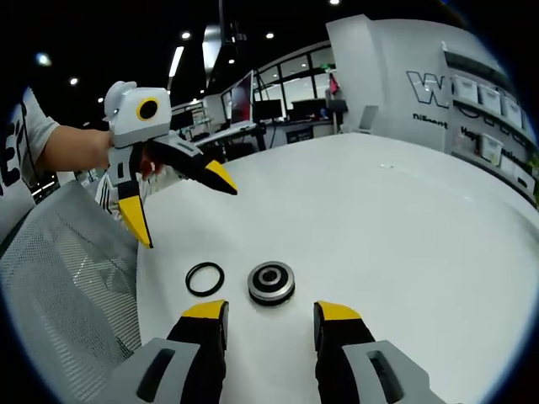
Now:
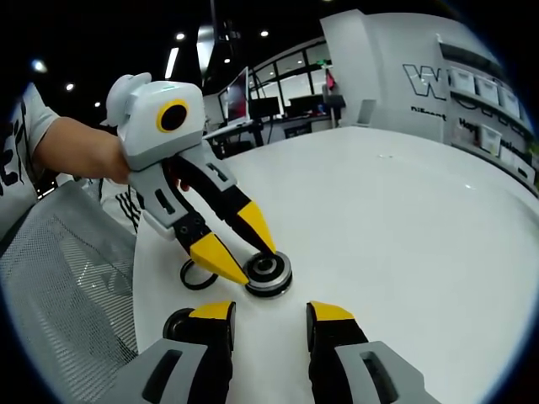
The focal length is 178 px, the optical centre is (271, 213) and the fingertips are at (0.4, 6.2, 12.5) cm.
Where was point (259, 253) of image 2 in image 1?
[264, 264]
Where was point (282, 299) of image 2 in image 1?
[285, 307]
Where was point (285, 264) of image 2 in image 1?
[288, 276]
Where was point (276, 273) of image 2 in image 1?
[280, 284]
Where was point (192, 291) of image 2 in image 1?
[197, 298]
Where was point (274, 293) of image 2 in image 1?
[278, 302]
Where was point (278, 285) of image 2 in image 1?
[281, 296]
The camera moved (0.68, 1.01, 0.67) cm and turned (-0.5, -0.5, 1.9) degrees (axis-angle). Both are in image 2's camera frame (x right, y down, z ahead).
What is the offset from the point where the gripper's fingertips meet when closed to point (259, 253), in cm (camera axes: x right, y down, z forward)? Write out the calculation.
Match in image 1: (264, 264)
Lens distortion: small
With the camera's turn undone = (264, 264) rotated by (0.5, 0.5, -1.9) degrees = (267, 262)
Parallax in y = 262 - 253 = 9 px, too small to triangulate
Depth ~ 15.6 cm
Right of the camera = (x - centre x) * depth / focal length = (259 - 271) * 15.6 / 178 = -1.1 cm
Down from the camera = (y - centre y) * depth / focal length = (253 - 213) * 15.6 / 178 = 3.5 cm
Offset = (right, down, depth) - fingertips = (-1.1, 3.5, 15.6) - (0.4, 6.2, 12.5) = (-1.5, -2.7, 3.1) cm
Would the fingertips close on that exact spot? no
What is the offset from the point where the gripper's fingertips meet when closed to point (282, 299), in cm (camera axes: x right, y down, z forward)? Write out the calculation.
Match in image 1: (285, 307)
Lens distortion: small
With the camera's turn undone = (285, 307) rotated by (0.5, 0.5, -1.9) degrees = (290, 305)
Parallax in x = 290 - 282 = 8 px, too small to triangulate
Depth ~ 13.3 cm
Right of the camera ~ 0.9 cm
Down from the camera ~ 6.9 cm
Offset = (right, down, depth) - fingertips = (0.9, 6.9, 13.3) - (0.4, 6.2, 12.5) = (0.5, 0.7, 0.8) cm
Would the fingertips close on that exact spot? maybe
